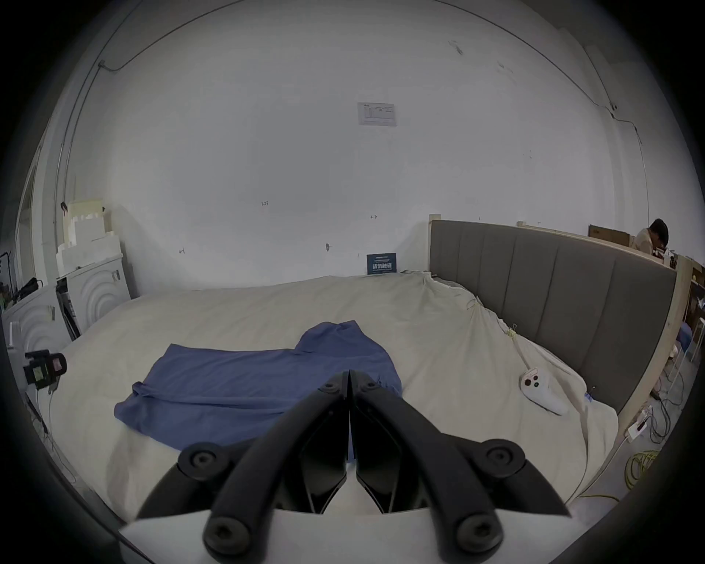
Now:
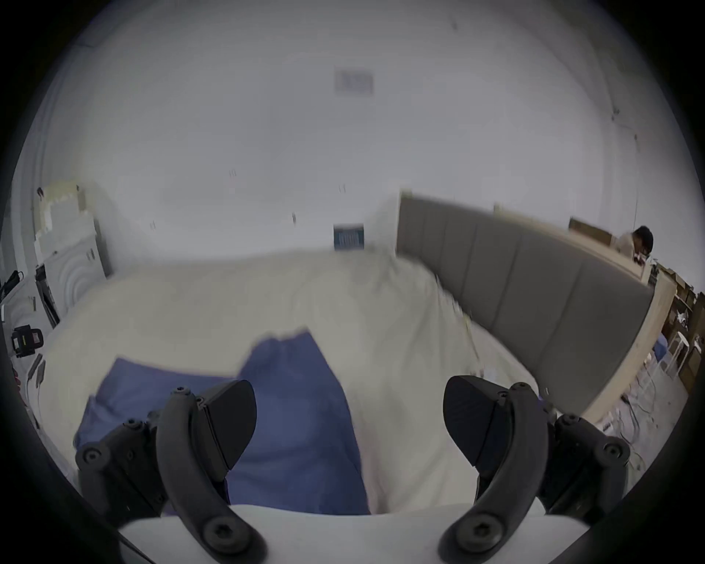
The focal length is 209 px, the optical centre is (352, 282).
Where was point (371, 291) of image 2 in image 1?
[414, 314]
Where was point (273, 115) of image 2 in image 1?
[302, 145]
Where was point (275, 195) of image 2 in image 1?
[308, 223]
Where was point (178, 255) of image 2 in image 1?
[208, 282]
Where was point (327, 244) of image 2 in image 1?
[360, 272]
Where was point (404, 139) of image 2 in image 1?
[428, 164]
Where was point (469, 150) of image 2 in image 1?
[489, 170]
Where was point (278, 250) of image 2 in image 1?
[311, 279]
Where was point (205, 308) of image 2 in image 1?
[242, 333]
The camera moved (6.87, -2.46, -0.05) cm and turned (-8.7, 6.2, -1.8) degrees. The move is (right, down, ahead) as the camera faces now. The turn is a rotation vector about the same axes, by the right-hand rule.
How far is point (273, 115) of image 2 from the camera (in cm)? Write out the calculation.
Match in image 1: (302, 145)
Lens distortion: too large to triangulate
Depth by eye ≈ 82.4 cm
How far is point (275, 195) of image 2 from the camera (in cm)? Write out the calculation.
Match in image 1: (308, 223)
Lens distortion: too large to triangulate
Depth by eye ≈ 103.0 cm
